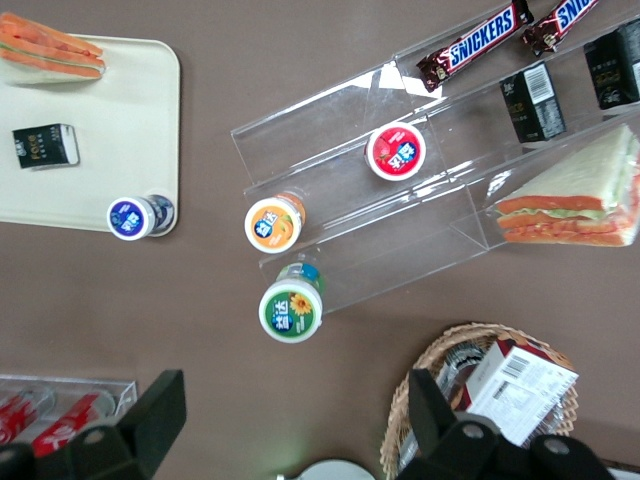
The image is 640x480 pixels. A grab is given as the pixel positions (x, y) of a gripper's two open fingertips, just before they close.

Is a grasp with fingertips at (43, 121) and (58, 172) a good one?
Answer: Yes

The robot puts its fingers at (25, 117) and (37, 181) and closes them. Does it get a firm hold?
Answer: Yes

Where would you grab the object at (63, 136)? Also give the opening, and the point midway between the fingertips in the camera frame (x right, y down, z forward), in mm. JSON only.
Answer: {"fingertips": [[45, 120], [57, 173]], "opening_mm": 74, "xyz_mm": [-389, -134, 544]}

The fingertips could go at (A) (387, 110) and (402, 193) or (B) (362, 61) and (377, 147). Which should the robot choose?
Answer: A

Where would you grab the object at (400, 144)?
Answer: [[383, 116], [402, 188]]

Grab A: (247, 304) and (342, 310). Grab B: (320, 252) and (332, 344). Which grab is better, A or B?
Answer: A

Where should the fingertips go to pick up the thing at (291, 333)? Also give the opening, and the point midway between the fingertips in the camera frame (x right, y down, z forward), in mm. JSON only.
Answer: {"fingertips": [[256, 288], [332, 317]], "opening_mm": 76, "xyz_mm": [-28, 58, 360]}

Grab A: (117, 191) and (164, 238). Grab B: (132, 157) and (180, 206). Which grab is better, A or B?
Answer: A

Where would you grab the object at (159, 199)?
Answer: [[132, 188], [149, 242]]

